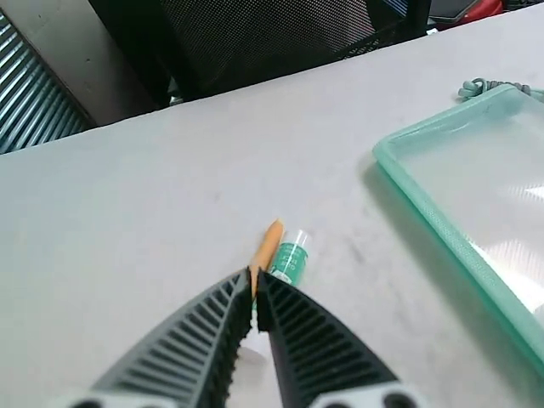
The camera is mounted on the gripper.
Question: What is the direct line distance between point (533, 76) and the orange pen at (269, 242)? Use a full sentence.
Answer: Between point (533, 76) and the orange pen at (269, 242), the distance is 224 millimetres.

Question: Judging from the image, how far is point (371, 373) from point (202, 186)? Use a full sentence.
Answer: Going straight from point (371, 373) to point (202, 186) covers 207 millimetres.

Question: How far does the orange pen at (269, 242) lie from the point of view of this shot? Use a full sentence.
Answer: Looking through the camera, the orange pen at (269, 242) is about 224 millimetres away.

